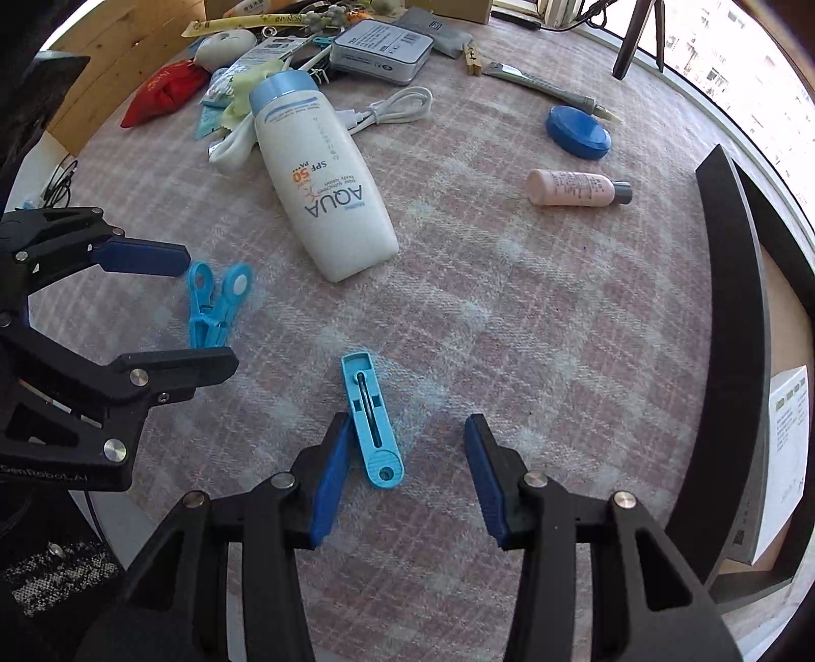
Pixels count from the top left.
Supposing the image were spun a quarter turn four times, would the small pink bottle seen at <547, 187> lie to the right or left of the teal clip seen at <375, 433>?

right

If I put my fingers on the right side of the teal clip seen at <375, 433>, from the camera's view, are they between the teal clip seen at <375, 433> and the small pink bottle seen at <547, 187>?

yes

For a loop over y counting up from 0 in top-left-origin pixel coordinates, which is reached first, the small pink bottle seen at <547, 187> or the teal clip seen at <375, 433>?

the small pink bottle

